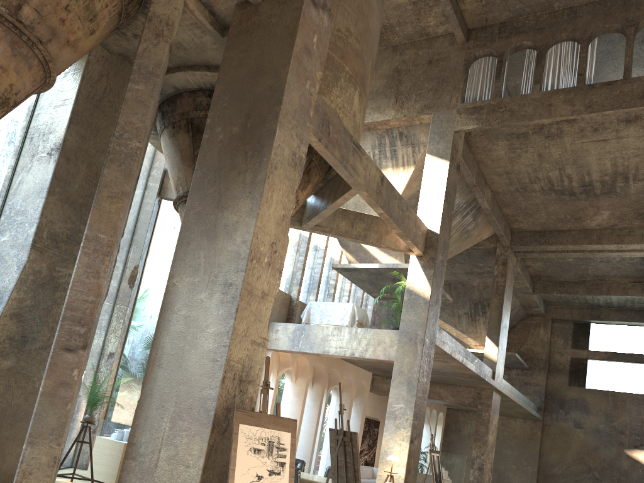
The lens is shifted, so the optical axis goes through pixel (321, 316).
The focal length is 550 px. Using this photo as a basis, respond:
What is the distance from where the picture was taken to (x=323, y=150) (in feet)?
28.2

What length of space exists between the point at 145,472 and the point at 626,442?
78.9 feet

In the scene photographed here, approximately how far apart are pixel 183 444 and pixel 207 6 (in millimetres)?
5477

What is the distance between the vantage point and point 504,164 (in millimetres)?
14987

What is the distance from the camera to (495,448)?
26212 millimetres

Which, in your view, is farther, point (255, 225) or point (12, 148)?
point (12, 148)

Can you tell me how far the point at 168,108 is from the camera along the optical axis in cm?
915

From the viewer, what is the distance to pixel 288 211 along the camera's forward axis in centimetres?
624

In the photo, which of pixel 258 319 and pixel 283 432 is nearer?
pixel 283 432

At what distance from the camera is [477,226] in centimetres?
1818

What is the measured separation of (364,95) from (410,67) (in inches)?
195

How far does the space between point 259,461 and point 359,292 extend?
14.3m

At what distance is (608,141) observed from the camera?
13148 mm

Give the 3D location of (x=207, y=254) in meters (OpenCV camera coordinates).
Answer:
(-1.24, -0.67, 5.98)

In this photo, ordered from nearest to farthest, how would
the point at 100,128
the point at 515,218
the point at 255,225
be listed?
1. the point at 255,225
2. the point at 100,128
3. the point at 515,218

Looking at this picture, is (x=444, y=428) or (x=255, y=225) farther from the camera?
(x=444, y=428)

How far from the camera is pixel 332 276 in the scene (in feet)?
57.7

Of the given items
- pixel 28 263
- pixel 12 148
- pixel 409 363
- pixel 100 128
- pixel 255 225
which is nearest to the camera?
pixel 255 225

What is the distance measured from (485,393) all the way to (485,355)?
1283mm

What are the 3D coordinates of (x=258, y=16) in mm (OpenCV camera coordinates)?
(-768, -3613, 6652)

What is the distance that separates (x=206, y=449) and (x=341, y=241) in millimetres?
11615

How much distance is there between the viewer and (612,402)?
24.6 meters

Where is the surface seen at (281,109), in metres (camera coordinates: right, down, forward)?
(-0.44, -2.26, 6.04)
